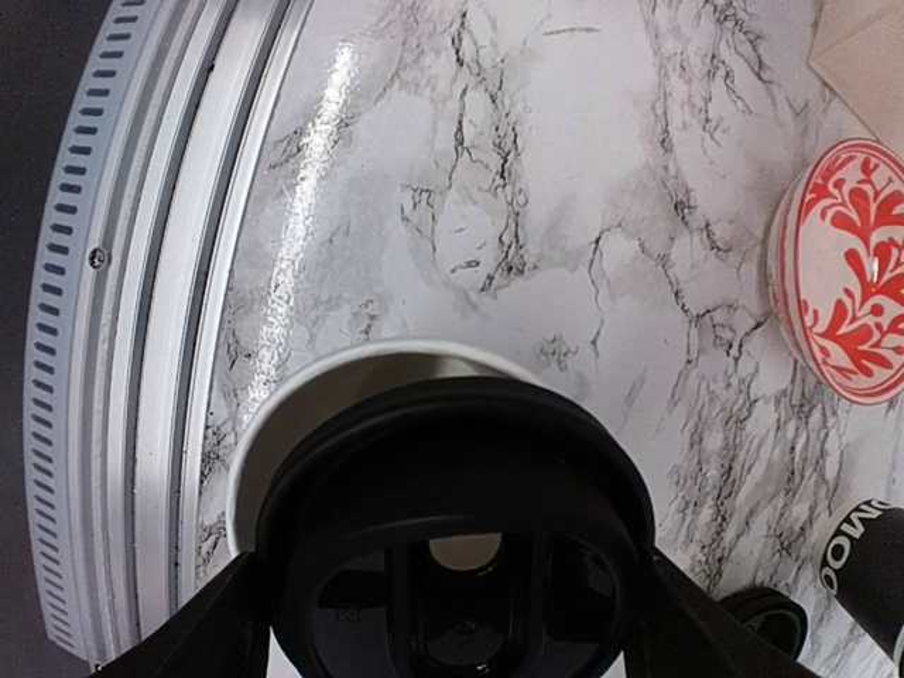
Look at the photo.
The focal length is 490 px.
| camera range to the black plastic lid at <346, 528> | 2.7 in |
